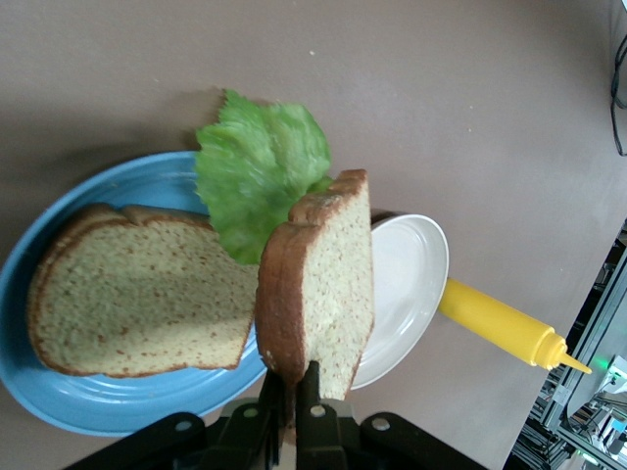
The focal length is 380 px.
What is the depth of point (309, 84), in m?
0.273
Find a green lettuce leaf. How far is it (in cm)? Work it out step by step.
Pixel: (265, 156)
Endpoints: (210, 212), (305, 107)
Span in pixels = sqrt((305 - 210)^2 + (212 - 107)^2) = 142 px
True span ≈ 8.4 cm
Depth = focal length * true span / span in pixels = 380 * 8.4 / 142 = 22.5 cm
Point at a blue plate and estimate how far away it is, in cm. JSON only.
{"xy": [96, 405], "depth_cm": 24.6}
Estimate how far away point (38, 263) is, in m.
0.192
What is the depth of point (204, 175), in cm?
20.6
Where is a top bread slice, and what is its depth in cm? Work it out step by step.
Pixel: (138, 294)
Endpoints: (137, 376), (146, 206)
Span in pixels = sqrt((146 - 137)^2 + (376 - 206)^2) = 170 px
True span ≈ 9.9 cm
Depth = focal length * true span / span in pixels = 380 * 9.9 / 170 = 22.1 cm
